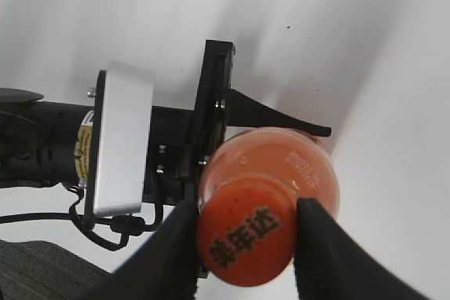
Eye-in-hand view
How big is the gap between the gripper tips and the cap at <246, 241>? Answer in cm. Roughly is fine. Around 1 cm
